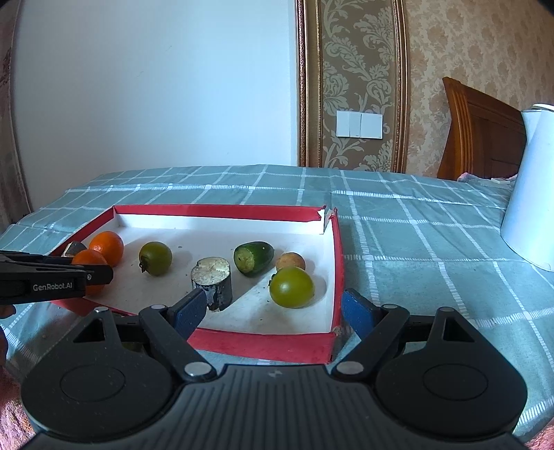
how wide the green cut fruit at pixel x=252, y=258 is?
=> 4.0 cm.
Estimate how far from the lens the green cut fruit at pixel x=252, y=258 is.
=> 23.6 cm.
